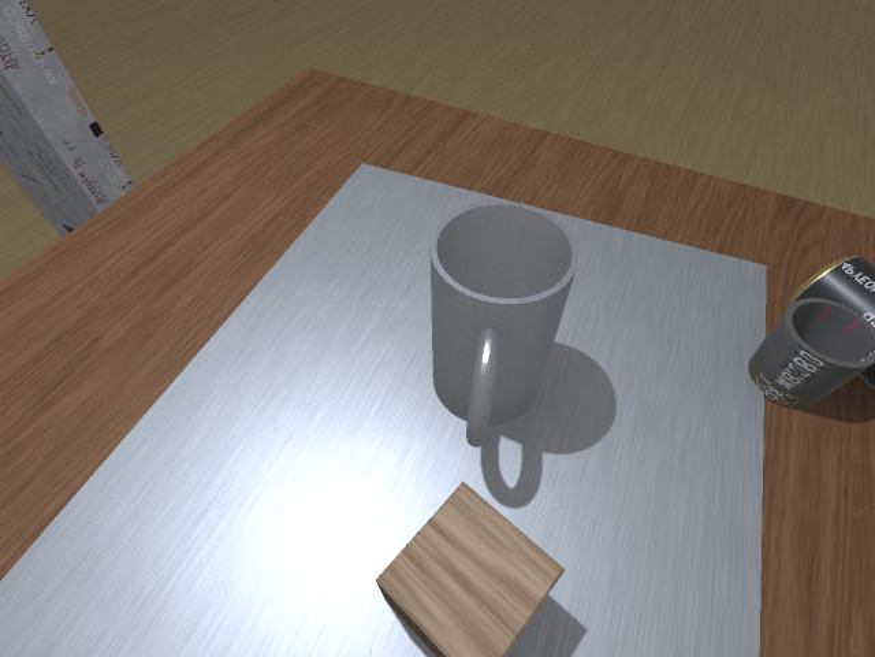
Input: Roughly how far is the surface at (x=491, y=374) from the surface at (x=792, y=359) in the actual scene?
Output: 193 mm
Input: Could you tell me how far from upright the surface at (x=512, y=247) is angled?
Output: 0°
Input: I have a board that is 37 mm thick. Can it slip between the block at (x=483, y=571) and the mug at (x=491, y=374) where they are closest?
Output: No
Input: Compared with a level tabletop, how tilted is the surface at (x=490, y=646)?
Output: 0°
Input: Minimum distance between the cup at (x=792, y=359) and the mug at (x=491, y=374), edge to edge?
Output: 134 mm
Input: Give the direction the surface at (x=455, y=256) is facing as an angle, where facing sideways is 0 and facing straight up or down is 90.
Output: 0°
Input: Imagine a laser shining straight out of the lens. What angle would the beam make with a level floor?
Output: 52°
